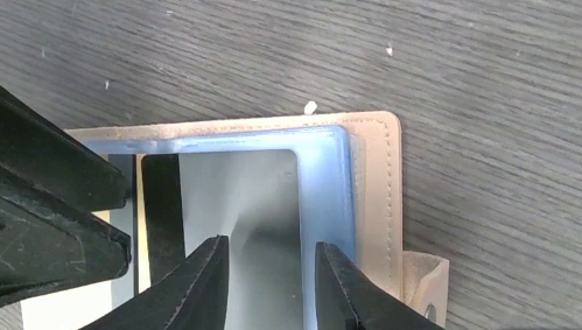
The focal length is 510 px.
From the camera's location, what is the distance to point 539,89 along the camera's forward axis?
0.134 m

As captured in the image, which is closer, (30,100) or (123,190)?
(123,190)

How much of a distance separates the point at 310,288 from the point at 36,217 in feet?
0.260

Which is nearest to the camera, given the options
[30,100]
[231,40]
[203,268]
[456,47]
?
[203,268]

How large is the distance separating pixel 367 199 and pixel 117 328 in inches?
3.52

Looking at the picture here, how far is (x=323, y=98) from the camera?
0.156 meters

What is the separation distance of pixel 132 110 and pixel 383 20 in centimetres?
9.4

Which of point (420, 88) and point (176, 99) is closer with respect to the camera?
point (420, 88)

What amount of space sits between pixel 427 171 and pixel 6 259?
0.116 meters

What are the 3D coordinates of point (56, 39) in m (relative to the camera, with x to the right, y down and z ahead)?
(-0.091, -0.049, 0.195)

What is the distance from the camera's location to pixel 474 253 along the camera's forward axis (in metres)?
0.142

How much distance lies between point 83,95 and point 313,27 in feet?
0.309

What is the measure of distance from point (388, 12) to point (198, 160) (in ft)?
0.239

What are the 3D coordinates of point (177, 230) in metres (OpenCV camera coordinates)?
(-0.038, 0.022, 0.167)

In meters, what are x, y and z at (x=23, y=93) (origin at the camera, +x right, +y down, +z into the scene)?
(-0.109, -0.029, 0.203)

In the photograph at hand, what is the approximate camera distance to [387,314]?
8.8 cm

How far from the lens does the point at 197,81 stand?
0.564 ft

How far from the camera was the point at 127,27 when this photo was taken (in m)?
0.181

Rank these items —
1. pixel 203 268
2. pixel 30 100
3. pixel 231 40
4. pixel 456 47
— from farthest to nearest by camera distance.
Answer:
pixel 30 100, pixel 231 40, pixel 456 47, pixel 203 268

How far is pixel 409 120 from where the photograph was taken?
146 millimetres

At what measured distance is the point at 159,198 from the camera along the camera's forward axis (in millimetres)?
169

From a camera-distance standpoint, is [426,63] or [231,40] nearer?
[426,63]

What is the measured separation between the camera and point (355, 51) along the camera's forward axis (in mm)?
151
